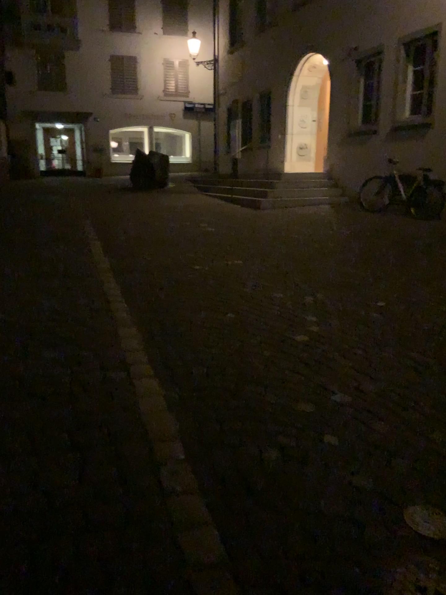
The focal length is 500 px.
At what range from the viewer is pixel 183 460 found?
217cm

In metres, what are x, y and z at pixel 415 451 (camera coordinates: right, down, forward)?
(0.88, 0.72, 2.24)

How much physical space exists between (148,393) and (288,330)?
133 cm

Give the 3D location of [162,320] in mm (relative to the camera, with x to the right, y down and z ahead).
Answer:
(-463, 232, 3859)

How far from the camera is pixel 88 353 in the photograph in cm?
318

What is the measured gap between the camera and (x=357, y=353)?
129 inches

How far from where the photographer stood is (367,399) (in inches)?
106

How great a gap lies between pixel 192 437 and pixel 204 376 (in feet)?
2.05

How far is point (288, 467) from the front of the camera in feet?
6.98

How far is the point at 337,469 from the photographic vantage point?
6.96 feet

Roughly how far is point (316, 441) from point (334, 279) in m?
2.87

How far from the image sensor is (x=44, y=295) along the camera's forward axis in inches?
170

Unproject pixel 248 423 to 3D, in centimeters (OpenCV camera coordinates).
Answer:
(13, 66, 246)

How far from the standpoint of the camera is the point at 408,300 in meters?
4.38

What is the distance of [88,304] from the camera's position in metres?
4.13
